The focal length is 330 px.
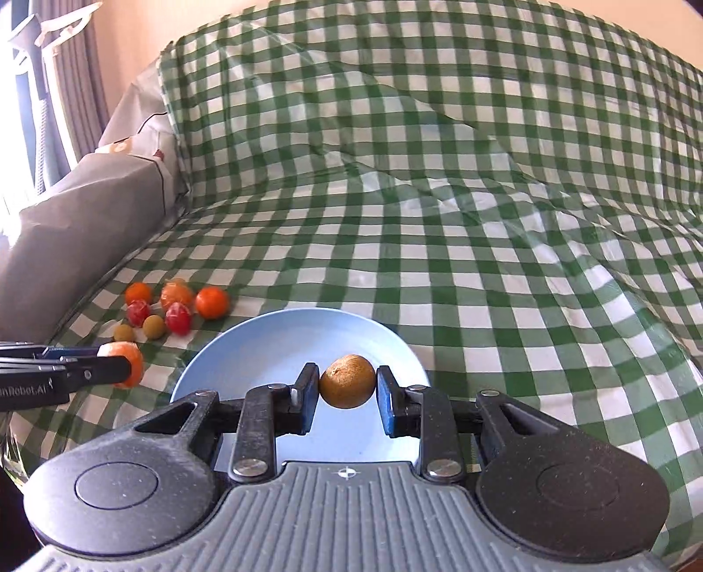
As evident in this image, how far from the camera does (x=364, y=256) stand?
1.359 feet

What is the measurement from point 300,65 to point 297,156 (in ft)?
0.632

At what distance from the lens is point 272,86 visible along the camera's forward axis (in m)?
0.530

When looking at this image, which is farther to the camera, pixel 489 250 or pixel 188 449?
pixel 489 250

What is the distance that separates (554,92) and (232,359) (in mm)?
696

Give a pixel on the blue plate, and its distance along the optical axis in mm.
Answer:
[281, 335], 299 mm

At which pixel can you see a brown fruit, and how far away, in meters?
(347,381), 0.123 meters

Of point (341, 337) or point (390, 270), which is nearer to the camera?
point (341, 337)

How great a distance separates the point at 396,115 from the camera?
52.4cm

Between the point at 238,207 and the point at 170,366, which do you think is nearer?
the point at 170,366

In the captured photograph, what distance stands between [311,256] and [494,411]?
0.366 metres

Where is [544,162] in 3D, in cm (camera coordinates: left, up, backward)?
(-36.6, 24.6, -49.8)

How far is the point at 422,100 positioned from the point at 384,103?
71mm

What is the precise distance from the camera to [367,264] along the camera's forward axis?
1.313ft

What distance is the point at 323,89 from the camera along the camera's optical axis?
1.739 feet

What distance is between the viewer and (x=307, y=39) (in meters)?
0.487

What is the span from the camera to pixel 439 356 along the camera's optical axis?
28.2cm

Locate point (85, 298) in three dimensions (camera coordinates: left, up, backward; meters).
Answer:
(0.374, -0.005, -0.358)

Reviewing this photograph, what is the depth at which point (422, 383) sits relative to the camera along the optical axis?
0.746 feet
